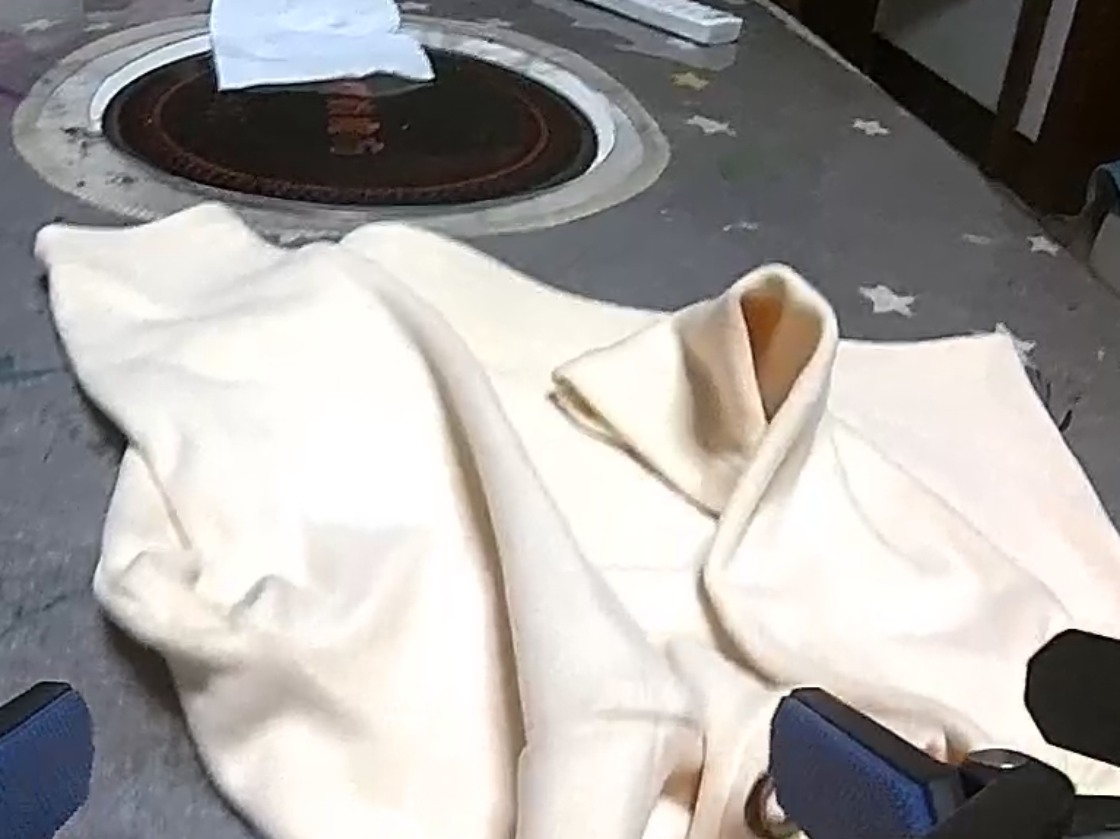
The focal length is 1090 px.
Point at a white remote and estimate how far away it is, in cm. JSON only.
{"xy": [675, 15], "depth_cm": 66.3}
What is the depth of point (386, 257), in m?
0.322
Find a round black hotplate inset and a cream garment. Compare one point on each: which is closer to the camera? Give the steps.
Round black hotplate inset: at (481, 133), depth ≈ 49.7 cm
Cream garment: at (529, 628), depth ≈ 19.3 cm
Comparison: 19.3 < 49.7
Answer: cream garment
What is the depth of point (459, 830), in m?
0.195
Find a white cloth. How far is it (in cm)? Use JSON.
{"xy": [278, 28], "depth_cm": 58.3}
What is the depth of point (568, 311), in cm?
33.7
